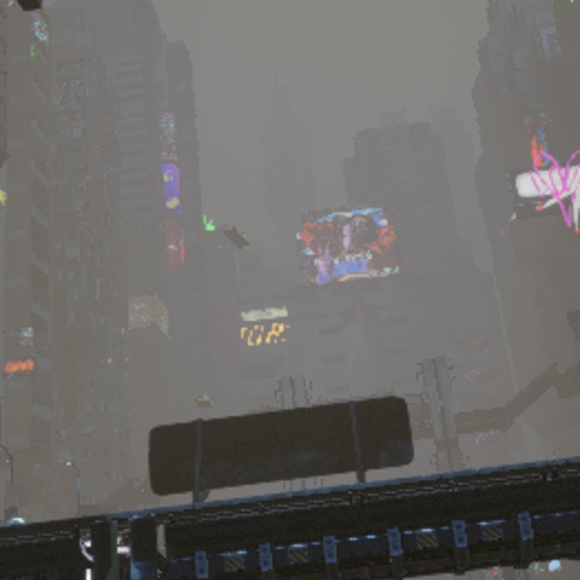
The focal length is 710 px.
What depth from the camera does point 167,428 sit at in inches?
833

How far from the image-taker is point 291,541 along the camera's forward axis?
1492 centimetres

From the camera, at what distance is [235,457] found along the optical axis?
67.7 ft

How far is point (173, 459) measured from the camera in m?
20.8

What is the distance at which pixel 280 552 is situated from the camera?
14341 millimetres

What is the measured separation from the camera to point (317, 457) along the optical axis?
20.4 metres
